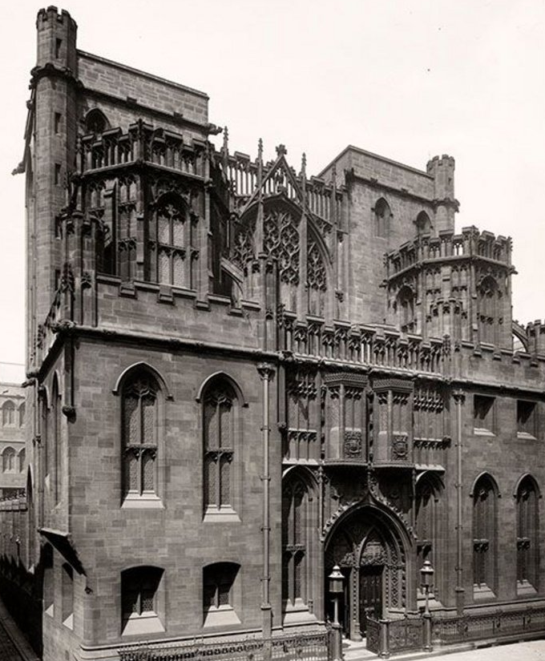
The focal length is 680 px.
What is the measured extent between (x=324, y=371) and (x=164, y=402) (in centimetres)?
615

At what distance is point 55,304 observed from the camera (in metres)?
20.0

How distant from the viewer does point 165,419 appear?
19.6 metres

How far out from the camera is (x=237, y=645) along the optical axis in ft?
62.4

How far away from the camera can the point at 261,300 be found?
21762mm

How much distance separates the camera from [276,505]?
21.0m

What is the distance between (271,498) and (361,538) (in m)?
4.81

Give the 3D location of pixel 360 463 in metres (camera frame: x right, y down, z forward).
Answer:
(2.98, 4.51, 22.86)

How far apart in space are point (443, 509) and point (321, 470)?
591 cm

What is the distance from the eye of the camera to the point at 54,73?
25.7 meters

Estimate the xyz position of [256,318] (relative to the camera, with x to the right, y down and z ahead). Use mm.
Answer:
(-522, -380, 21619)

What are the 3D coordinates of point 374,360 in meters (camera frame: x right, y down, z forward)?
(3.71, 1.08, 24.61)

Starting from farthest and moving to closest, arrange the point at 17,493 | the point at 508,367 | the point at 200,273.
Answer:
1. the point at 17,493
2. the point at 508,367
3. the point at 200,273

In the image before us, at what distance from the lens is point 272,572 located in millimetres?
20508

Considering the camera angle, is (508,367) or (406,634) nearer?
(406,634)

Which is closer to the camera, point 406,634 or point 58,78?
point 406,634

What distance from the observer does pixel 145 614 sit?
18660mm

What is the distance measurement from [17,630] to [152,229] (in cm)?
1689

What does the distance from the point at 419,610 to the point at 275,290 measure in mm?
12555

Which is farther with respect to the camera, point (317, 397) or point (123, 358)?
point (317, 397)

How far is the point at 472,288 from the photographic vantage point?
94.6 ft

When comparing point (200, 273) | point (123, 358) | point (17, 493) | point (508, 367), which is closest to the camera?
point (123, 358)

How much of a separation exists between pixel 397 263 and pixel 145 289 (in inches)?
629
